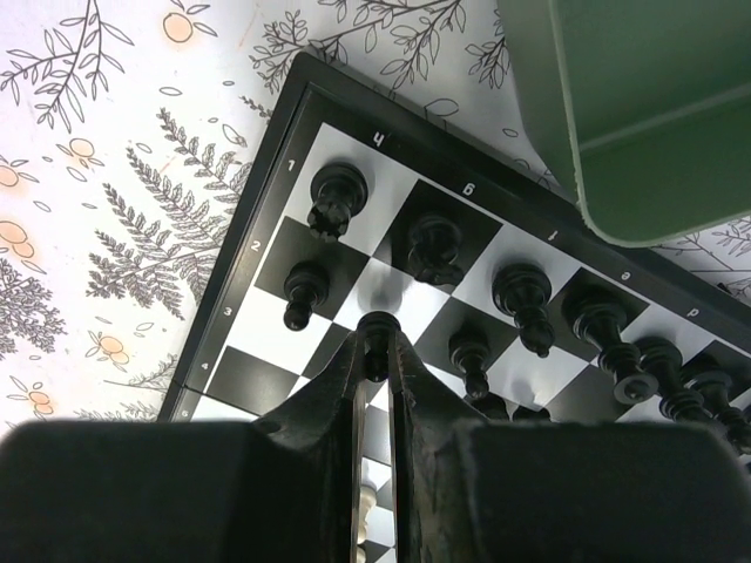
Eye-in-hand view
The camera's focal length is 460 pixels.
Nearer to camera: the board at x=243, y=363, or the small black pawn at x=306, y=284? The small black pawn is closest.
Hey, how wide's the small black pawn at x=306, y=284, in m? Just about 0.014 meters.
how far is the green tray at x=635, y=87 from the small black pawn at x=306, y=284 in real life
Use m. Roughly 0.119 meters in a straight line.
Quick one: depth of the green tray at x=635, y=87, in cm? About 13.7 centimeters from the camera.
